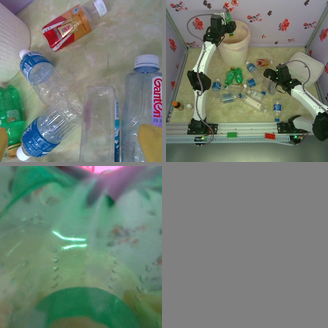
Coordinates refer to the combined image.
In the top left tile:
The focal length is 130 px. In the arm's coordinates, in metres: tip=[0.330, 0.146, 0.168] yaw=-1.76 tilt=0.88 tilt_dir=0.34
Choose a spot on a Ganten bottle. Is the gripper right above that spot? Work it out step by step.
Ganten bottle: pixel (146, 101)
Where the gripper would land: (112, 126)
Offset right in the picture: about 0.046 m
Offset up in the picture: about 0.029 m
Picture right, in the arm's axes = (cos(yaw), sin(yaw)) = (cos(-1.76), sin(-1.76)) = (-0.188, -0.982)
Picture up, in the arm's axes = (-sin(yaw), cos(yaw)) = (0.982, -0.188)
Move = offset right * picture right + offset up * picture up = 0.046 * (-0.188, -0.982) + 0.029 * (0.982, -0.188) = (0.020, -0.051) m
Goal = tip + move = (0.330, 0.146) + (0.020, -0.051) = (0.350, 0.095) m
Length of the move = sqrt(0.020^2 + (-0.051)^2) = 0.055 m
Lined up (within 0.02 m)? 0.055 >= 0.02, so no
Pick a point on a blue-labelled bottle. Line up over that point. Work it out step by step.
Blue-labelled bottle: pixel (45, 135)
Where the gripper would land: (112, 126)
Offset right in the picture: about -0.110 m
Offset up in the picture: about -0.013 m
Picture right, in the arm's axes = (cos(yaw), sin(yaw)) = (cos(-1.76), sin(-1.76)) = (-0.188, -0.982)
Picture up, in the arm's axes = (-sin(yaw), cos(yaw)) = (0.982, -0.188)
Move = offset right * picture right + offset up * picture up = -0.110 * (-0.188, -0.982) + (-0.013) * (0.982, -0.188) = (0.008, 0.110) m
Goal = tip + move = (0.330, 0.146) + (0.008, 0.110) = (0.338, 0.256) m
Length of the move = sqrt(0.008^2 + 0.110^2) = 0.110 m
Already lined up (within 0.02 m)? 0.110 >= 0.02, so no
